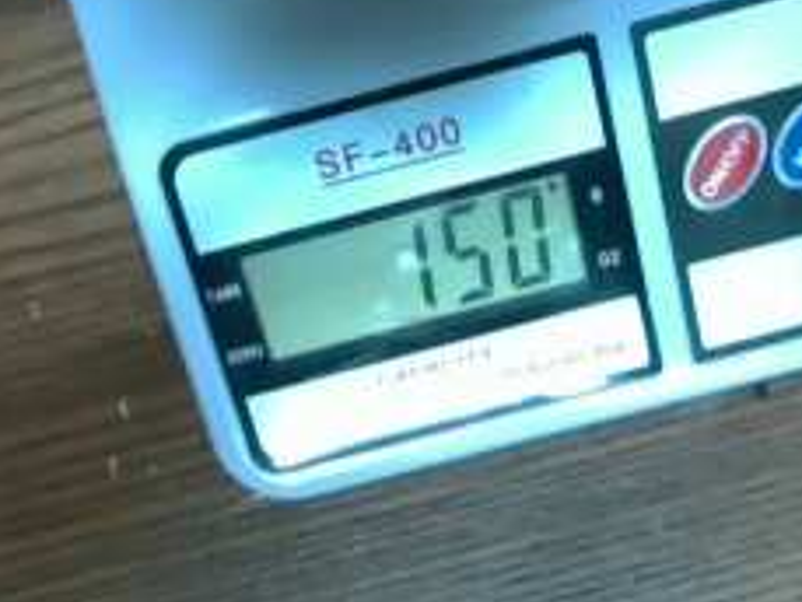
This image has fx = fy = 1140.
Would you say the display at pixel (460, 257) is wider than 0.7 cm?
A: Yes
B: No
A: Yes
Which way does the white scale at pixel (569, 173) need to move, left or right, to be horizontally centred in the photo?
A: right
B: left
B: left
